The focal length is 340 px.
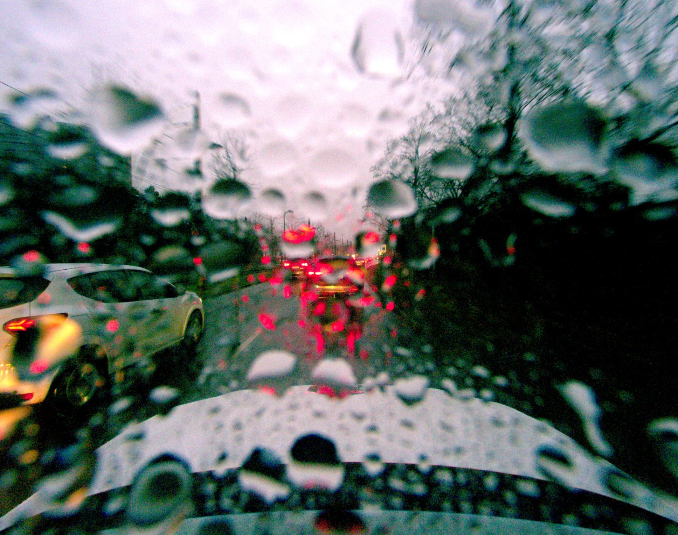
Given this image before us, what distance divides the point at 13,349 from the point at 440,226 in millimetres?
22896

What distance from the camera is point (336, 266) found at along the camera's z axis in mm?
10151

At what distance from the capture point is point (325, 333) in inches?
391

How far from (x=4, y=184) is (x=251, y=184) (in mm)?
17734

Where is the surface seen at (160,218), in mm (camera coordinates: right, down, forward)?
(-15857, -4340, 29608)

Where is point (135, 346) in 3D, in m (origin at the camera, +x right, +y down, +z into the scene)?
(-2.57, 0.99, 4.28)

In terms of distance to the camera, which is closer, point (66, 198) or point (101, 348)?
point (101, 348)

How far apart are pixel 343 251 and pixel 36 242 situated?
4174 cm

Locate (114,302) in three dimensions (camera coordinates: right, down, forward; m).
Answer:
(-2.59, 0.40, 3.88)

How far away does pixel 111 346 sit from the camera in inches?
148

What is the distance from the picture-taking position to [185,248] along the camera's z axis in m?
69.9

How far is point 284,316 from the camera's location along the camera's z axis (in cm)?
996

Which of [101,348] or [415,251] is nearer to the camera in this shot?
[101,348]

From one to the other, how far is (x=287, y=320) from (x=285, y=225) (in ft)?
101

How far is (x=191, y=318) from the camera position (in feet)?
17.8

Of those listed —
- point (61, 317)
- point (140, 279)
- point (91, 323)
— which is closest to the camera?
point (61, 317)

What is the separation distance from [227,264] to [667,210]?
7551cm

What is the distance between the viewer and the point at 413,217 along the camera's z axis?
2481 cm

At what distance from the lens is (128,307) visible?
4198mm

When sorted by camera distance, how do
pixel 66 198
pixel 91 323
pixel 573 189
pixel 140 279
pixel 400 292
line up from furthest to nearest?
pixel 66 198, pixel 400 292, pixel 573 189, pixel 140 279, pixel 91 323

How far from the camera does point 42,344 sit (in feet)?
9.60

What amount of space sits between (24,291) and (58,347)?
56 cm

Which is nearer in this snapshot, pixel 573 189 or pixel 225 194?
pixel 573 189
